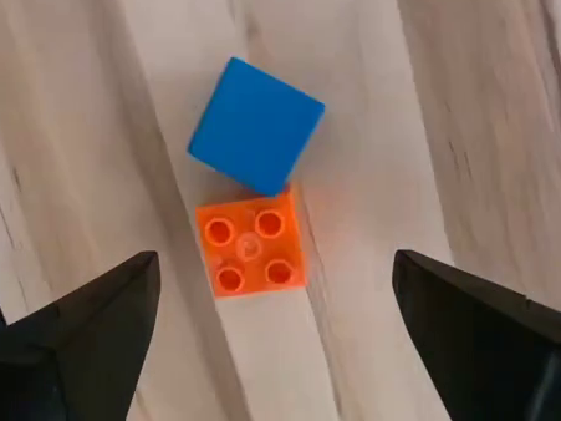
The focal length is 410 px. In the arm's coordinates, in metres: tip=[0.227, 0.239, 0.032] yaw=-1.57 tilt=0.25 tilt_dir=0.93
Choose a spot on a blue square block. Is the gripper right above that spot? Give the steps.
Blue square block: at (255, 125)
Spot straight below the gripper: (288, 244)
Gap right in the image ≈ -0.010 m
Gap up in the image ≈ 0.037 m
Image right, in the arm's axes = (cos(yaw), sin(yaw)) = (cos(-1.57), sin(-1.57)) = (0.001, -1.000)
Image up, in the arm's axes = (-sin(yaw), cos(yaw)) = (1.000, 0.001)
Move = gap right × image right + gap up × image up = -0.010 × (0.001, -1.000) + 0.037 × (1.000, 0.001) = (0.037, 0.010) m
Target = tip + move = (0.227, 0.239) + (0.037, 0.010) = (0.264, 0.249) m
Distance to move = √(0.037² + 0.010²) = 0.038 m
Lined up (within 0.02 m)? 0.038 ≥ 0.02, so no
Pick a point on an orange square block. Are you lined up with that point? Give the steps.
Orange square block: at (251, 243)
Spot straight below the gripper: (288, 244)
Gap right in the image ≈ -0.012 m
Gap up in the image ≈ 0.000 m
Image right, in the arm's axes = (cos(yaw), sin(yaw)) = (cos(-1.57), sin(-1.57)) = (0.001, -1.000)
Image up, in the arm's axes = (-sin(yaw), cos(yaw)) = (1.000, 0.001)
Move = gap right × image right + gap up × image up = -0.012 × (0.001, -1.000) + 0.000 × (1.000, 0.001) = (0.000, 0.012) m
Target = tip + move = (0.227, 0.239) + (0.000, 0.012) = (0.227, 0.251) m
Distance to move = √(0.000² + 0.012²) = 0.012 m
Lined up (within 0.02 m)? 0.012 < 0.02, so yes
